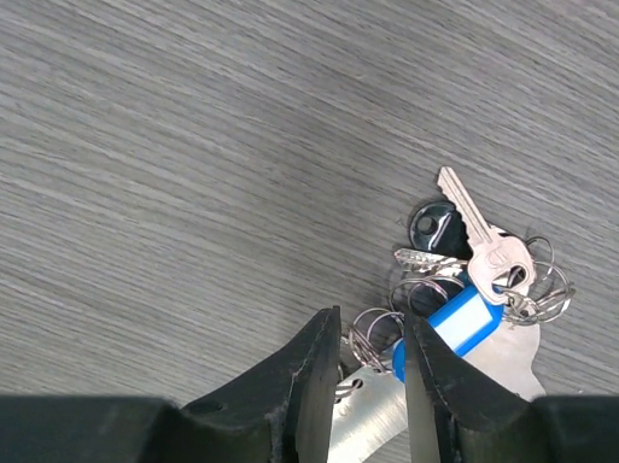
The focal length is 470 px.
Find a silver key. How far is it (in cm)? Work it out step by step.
Pixel: (498, 256)
Opposite edges: (439, 174), (506, 274)
Apparent span = sqrt((506 - 439)^2 + (274 - 174)^2) = 120 px
True span: about 4.3 cm
Depth = focal length * true span / apparent span = 470 * 4.3 / 120 = 16.8 cm
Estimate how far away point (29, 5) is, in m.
0.152
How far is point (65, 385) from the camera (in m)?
0.176
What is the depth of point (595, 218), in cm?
18.0
